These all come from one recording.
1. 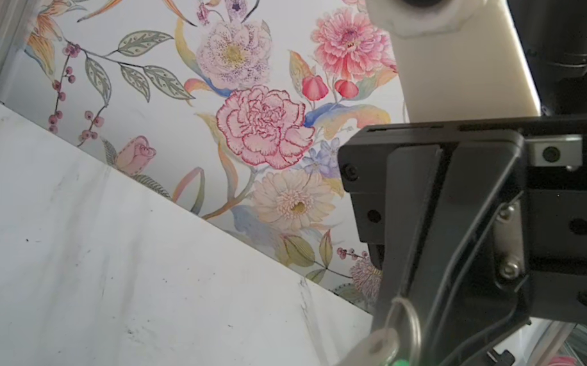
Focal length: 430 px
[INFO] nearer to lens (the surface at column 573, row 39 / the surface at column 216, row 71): the surface at column 573, row 39
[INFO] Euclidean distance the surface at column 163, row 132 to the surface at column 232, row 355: 16.2 inches
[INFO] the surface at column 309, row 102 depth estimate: 28.3 inches
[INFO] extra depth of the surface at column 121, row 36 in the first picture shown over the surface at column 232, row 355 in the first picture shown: 10.7 inches
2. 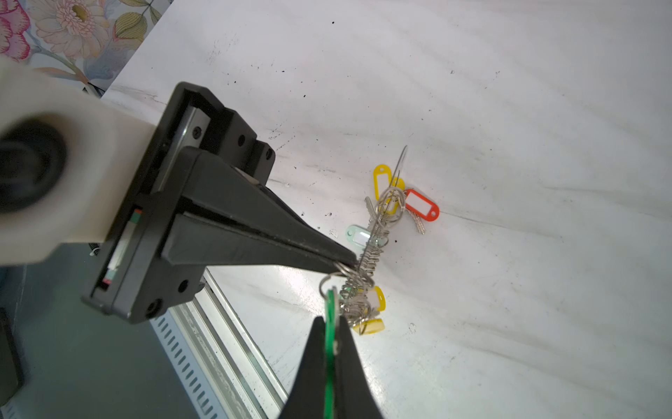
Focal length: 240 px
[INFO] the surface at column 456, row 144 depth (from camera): 11.2 inches
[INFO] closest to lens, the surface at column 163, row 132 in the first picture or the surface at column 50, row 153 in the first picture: the surface at column 50, row 153 in the first picture
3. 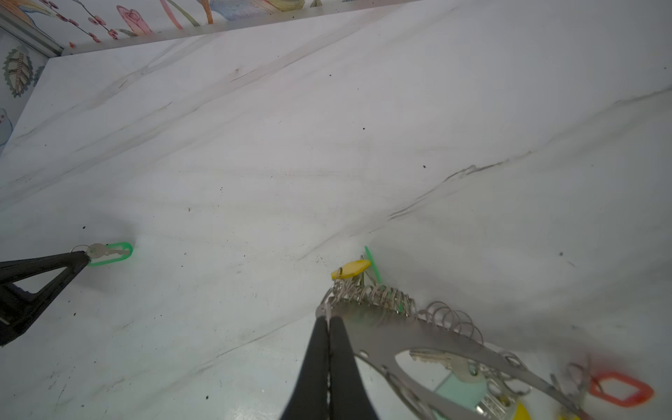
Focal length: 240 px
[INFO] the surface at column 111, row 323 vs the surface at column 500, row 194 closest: the surface at column 500, row 194
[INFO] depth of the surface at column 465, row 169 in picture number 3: 9.1 inches
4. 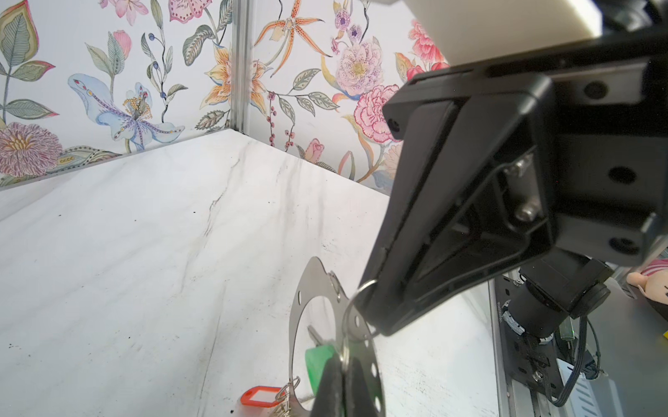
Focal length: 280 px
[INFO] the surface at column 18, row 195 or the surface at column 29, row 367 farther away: the surface at column 18, row 195
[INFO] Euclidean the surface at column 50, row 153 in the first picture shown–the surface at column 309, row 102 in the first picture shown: 14.5 inches
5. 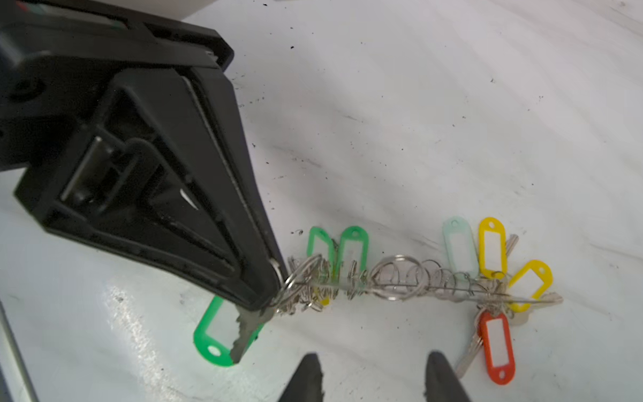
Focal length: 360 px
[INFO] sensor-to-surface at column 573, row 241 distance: 11.1 inches
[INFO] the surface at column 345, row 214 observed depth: 11.6 inches
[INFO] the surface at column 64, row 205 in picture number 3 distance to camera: 14.6 inches
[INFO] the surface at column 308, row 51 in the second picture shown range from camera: 14.0 inches
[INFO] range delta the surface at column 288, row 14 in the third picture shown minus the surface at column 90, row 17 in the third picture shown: -3.2 inches
